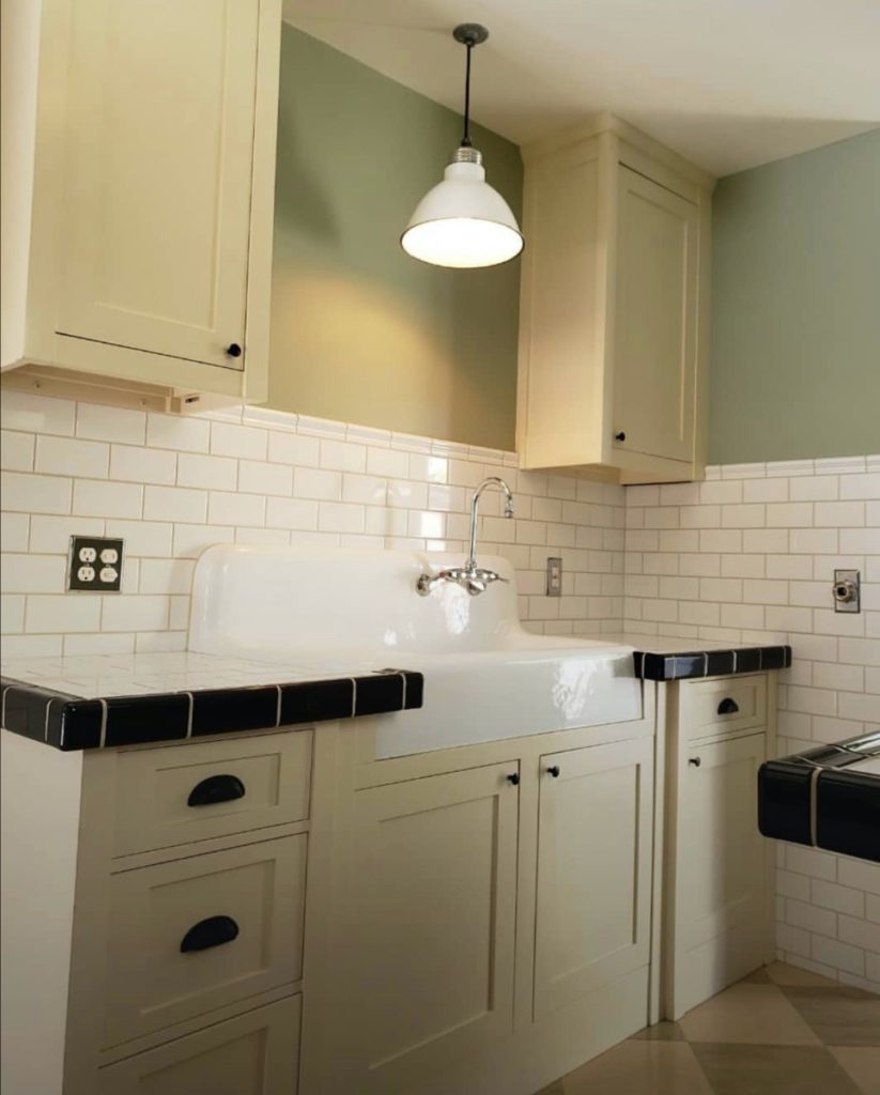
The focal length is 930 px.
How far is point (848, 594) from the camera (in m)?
2.773
